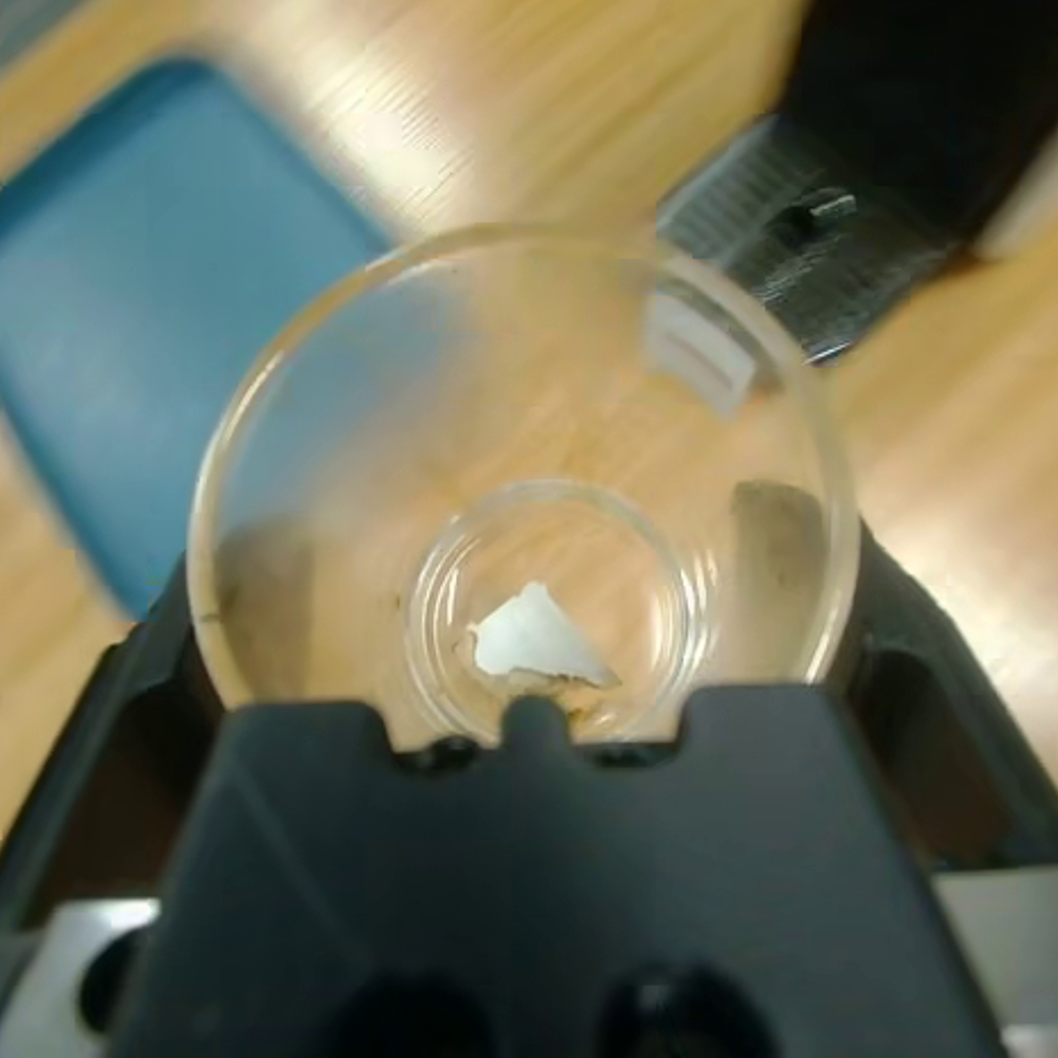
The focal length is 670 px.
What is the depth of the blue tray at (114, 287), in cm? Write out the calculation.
Real size ≈ 17.1 cm
Edge pixels: (22, 446), (312, 164)
Apparent size = sqrt((312 - 22)^2 + (446 - 164)^2) = 405 px
Distance from the camera = focal length * real size / apparent size = 670 * 17.1 / 405 = 28.3 cm
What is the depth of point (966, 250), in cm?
23.5
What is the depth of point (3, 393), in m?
0.289
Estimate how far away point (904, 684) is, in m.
0.082
